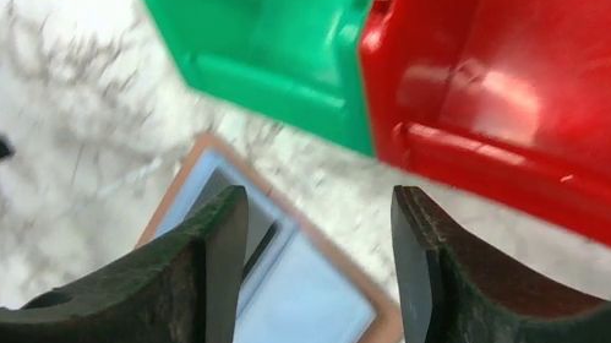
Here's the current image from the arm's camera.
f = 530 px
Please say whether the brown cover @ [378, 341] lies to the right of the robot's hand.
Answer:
Yes
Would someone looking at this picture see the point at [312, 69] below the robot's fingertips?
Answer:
No
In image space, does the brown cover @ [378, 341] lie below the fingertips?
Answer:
Yes
